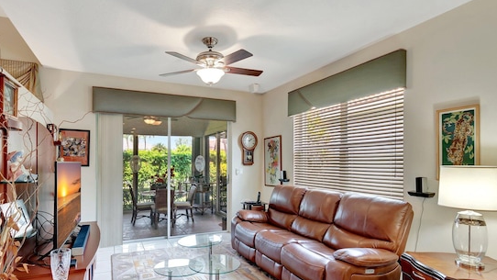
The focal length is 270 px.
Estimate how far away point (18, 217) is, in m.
2.006
